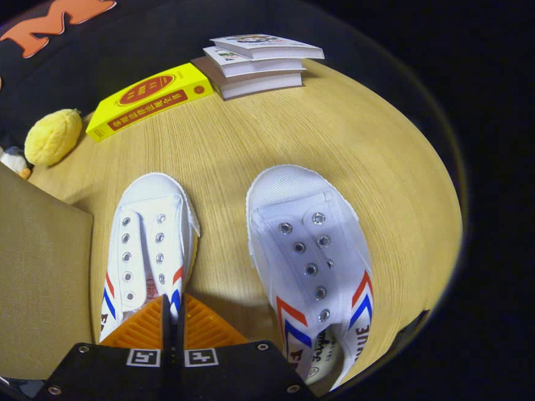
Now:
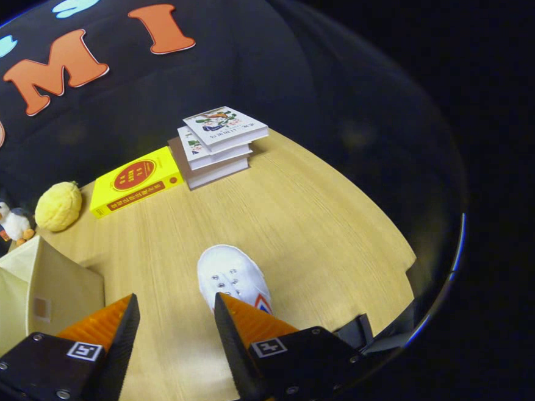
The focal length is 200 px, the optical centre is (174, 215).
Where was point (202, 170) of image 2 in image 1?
[240, 78]
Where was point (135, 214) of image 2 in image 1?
[144, 130]
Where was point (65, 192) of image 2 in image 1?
[59, 117]
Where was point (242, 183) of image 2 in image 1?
[299, 99]
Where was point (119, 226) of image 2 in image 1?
[122, 146]
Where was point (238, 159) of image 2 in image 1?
[290, 73]
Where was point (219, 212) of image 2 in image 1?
[271, 126]
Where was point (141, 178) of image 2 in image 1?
[155, 90]
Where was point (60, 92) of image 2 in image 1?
[59, 31]
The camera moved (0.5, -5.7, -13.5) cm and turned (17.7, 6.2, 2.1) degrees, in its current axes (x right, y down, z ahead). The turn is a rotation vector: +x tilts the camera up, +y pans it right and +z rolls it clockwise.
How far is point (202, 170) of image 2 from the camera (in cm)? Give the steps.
Match in image 1: (240, 78)
Lens distortion: too large to triangulate
Depth ≈ 44.3 cm
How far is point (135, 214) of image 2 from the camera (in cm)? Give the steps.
Match in image 1: (144, 130)
Lens distortion: too large to triangulate
Depth ≈ 47.7 cm
